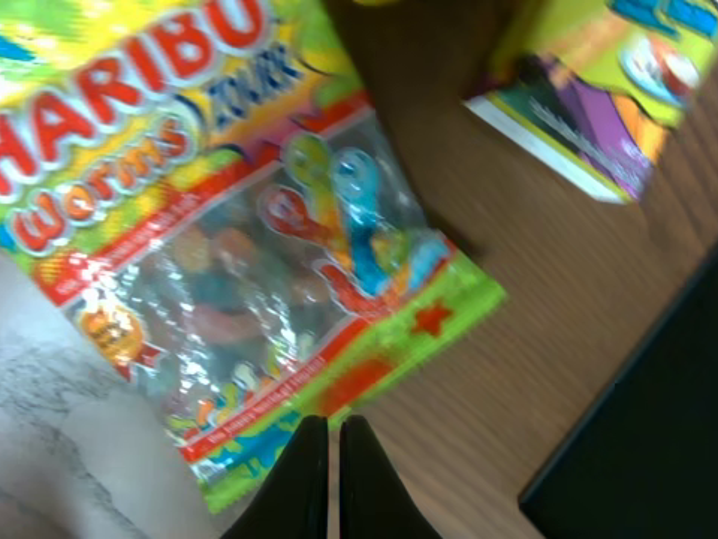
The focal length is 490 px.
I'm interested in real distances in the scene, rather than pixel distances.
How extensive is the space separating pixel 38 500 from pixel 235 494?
78 mm

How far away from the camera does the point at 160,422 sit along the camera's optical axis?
0.626 feet

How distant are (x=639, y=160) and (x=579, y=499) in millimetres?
155

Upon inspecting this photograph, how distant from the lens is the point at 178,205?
15.8 cm

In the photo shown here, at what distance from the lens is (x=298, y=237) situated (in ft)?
0.566

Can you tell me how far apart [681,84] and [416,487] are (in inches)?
8.07

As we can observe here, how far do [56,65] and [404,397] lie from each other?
0.184 meters

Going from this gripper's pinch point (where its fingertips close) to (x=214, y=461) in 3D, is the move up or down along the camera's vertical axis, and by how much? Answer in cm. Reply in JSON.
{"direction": "down", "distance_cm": 3.9}

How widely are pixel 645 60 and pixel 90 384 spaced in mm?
243

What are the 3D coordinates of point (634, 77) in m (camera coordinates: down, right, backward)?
(-0.072, 0.103, -0.187)

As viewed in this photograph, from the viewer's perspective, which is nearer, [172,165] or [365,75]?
[172,165]

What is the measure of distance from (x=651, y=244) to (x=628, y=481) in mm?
112

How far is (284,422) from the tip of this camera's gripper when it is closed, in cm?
9.6

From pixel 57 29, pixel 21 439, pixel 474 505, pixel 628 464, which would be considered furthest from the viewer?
pixel 474 505

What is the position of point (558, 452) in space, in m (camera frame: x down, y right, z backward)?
(0.094, 0.102, -0.254)

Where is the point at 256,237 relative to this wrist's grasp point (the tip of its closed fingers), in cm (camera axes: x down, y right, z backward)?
(-4.5, -2.9, -7.2)

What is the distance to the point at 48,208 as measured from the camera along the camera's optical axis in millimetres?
149

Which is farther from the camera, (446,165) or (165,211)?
(446,165)

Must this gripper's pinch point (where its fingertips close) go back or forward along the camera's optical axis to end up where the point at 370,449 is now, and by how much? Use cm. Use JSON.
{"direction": "back", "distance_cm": 1.8}

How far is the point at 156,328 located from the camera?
6.45 inches

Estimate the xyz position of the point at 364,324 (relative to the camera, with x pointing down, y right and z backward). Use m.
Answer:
(0.021, 0.002, -0.185)

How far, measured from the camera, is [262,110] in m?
0.165

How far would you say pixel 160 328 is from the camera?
16.4 centimetres

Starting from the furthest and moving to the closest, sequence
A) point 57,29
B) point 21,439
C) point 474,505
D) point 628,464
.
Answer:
point 474,505
point 628,464
point 21,439
point 57,29

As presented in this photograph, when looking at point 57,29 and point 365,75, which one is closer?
point 57,29

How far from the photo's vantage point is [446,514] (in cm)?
24.3

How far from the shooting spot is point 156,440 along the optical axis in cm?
19.2
